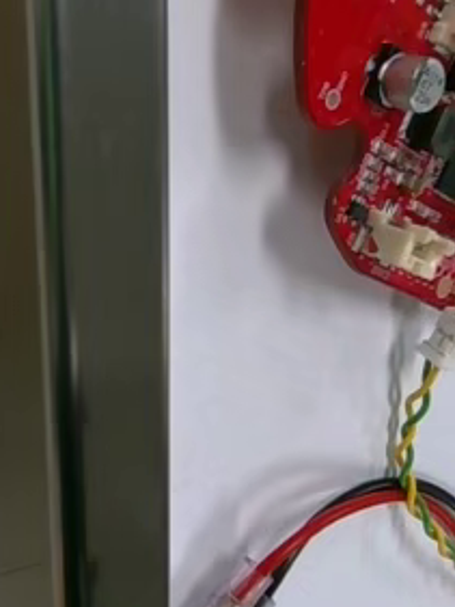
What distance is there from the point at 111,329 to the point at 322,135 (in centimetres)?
8.2

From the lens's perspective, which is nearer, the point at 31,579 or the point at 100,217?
the point at 100,217

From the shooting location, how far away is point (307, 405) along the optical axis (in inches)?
6.53

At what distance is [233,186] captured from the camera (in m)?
0.14

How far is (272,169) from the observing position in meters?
0.14

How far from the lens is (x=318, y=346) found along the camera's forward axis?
163 mm

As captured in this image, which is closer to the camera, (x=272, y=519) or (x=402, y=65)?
(x=402, y=65)

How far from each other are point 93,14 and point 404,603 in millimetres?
171

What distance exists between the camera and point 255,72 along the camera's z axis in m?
0.14

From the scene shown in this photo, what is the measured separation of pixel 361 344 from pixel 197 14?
7.4cm

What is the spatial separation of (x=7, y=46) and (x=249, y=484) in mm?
93

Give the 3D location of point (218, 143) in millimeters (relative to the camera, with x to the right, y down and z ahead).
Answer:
(-2, -25, 136)

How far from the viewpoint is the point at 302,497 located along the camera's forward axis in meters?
0.17

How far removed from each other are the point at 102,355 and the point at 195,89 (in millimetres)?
64

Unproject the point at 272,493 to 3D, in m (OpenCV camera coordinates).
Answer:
(0.008, 0.037, 0.167)

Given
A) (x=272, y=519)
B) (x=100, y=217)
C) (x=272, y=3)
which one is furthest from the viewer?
(x=272, y=519)

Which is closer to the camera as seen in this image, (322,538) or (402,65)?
(402,65)

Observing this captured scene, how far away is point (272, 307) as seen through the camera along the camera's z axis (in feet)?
0.50

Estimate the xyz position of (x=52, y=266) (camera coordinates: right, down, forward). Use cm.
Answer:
(-1.6, -0.3, 7.5)

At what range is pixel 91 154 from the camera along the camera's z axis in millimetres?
73

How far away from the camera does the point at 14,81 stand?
0.11 m

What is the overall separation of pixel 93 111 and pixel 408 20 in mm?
83

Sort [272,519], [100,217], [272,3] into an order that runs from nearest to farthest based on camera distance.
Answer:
[100,217] → [272,3] → [272,519]
